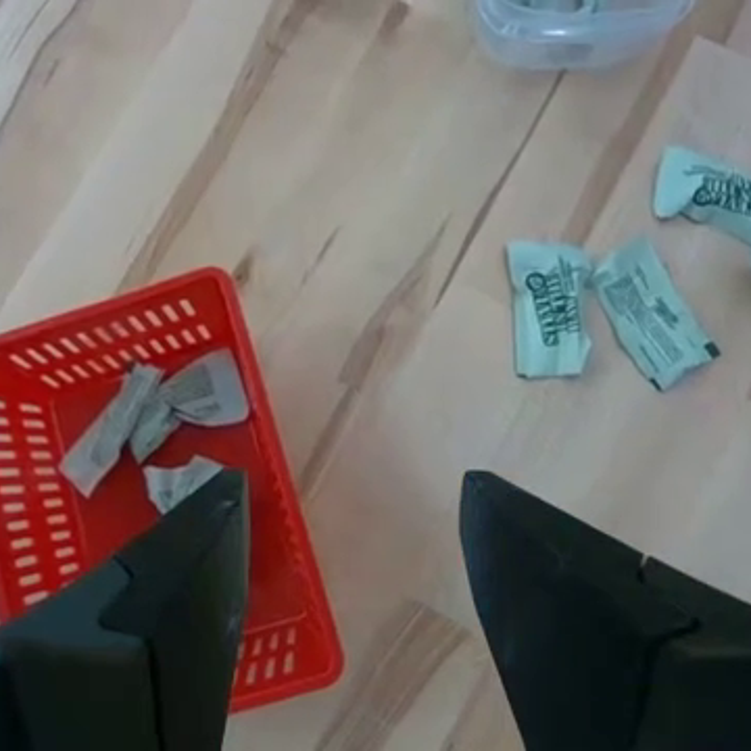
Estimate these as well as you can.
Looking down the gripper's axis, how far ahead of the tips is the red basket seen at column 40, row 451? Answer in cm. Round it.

16 centimeters in the pointing direction.

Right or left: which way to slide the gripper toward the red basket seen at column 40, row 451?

It's left for the red basket seen at column 40, row 451.

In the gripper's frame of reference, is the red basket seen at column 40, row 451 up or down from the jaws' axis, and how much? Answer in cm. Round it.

You'd move 7 centimeters down.

